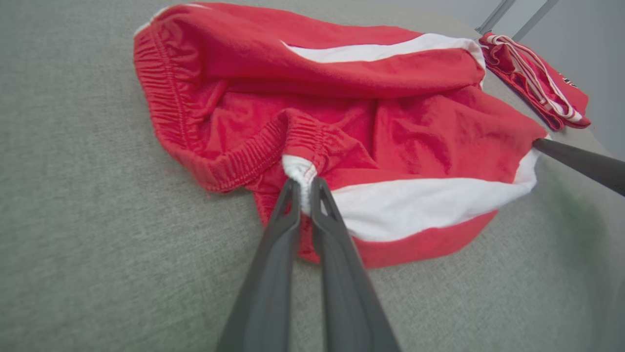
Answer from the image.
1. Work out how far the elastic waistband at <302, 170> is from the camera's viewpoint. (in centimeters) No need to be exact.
approx. 10 cm
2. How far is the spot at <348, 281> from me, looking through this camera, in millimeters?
approx. 62 mm
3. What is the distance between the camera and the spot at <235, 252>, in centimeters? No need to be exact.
approx. 12 cm
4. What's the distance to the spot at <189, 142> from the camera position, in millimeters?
approx. 128 mm
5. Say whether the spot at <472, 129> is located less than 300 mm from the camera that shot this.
yep
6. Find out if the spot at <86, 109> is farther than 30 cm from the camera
nope
